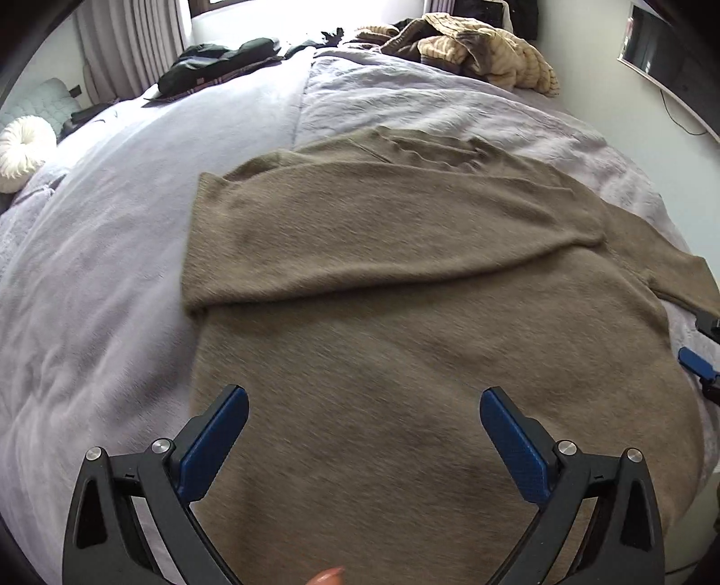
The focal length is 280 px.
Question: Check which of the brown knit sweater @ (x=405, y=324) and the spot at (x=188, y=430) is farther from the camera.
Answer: the brown knit sweater @ (x=405, y=324)

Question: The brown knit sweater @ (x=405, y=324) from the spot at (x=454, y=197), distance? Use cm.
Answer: 13.8 centimetres

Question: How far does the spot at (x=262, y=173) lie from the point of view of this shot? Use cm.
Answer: 23.2 centimetres

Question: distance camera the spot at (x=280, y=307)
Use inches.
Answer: 6.2 inches

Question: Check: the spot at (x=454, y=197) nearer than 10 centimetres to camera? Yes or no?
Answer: no

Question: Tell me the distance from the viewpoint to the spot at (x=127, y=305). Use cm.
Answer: 15.9 centimetres

